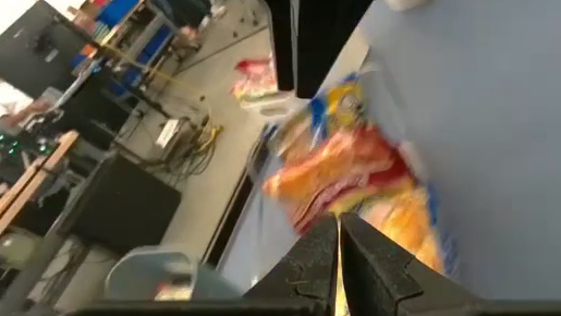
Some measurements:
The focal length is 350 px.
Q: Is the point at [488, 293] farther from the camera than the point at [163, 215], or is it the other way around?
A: the point at [163, 215]
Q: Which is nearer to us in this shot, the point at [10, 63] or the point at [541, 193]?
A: the point at [541, 193]
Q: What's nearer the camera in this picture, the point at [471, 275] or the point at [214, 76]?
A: the point at [471, 275]
